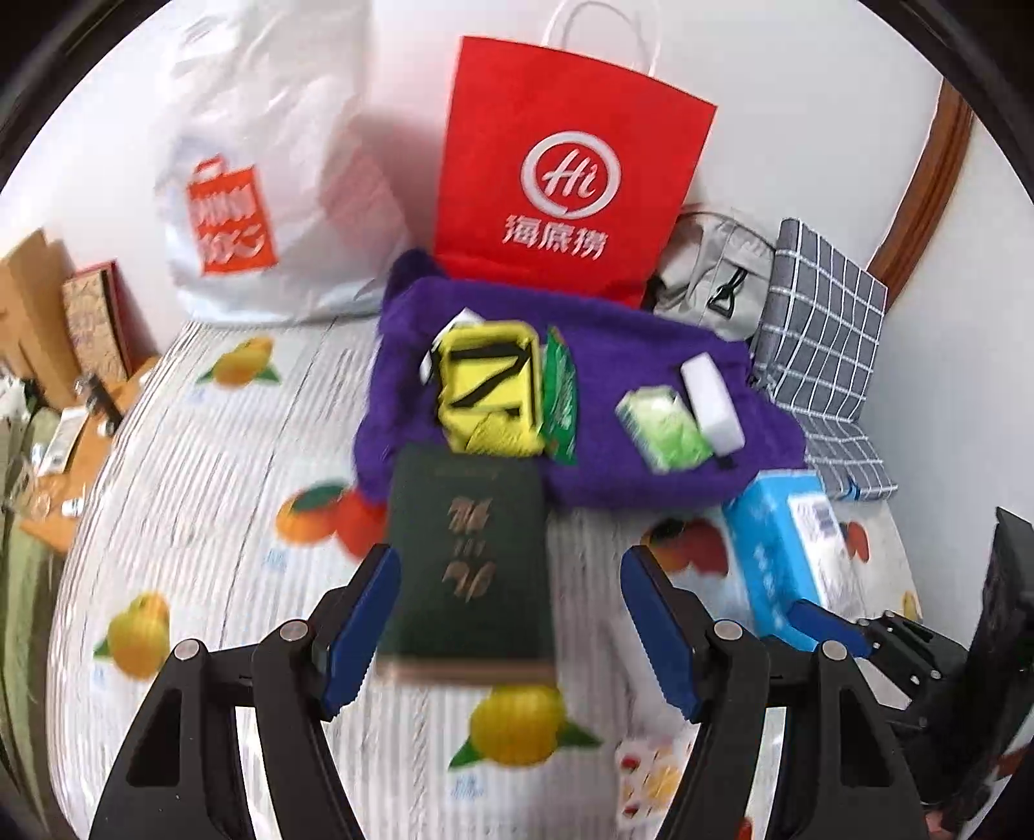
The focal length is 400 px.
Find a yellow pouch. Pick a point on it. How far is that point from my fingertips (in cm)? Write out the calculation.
Where the fingertips would meet: pixel (510, 552), depth ≈ 13.1 cm
Yellow pouch: pixel (488, 395), depth ≈ 27.7 cm
Ahead = object depth - fingertip depth = 27.7 - 13.1 = 14.6 cm
Right of the fingertips ≈ -1.5 cm
Down from the fingertips ≈ -7.3 cm
Distance = sqrt(ahead^2 + right^2 + down^2) = sqrt(14.6^2 + (-1.5)^2 + (-7.3)^2) = 16.4 cm
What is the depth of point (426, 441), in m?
0.250
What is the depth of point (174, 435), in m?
0.234
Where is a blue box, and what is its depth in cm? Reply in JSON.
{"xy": [786, 556], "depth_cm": 21.9}
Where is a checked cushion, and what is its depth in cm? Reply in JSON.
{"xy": [821, 349], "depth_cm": 35.6}
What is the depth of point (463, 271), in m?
0.367
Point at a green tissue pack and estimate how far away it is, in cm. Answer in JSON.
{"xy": [663, 430], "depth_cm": 29.7}
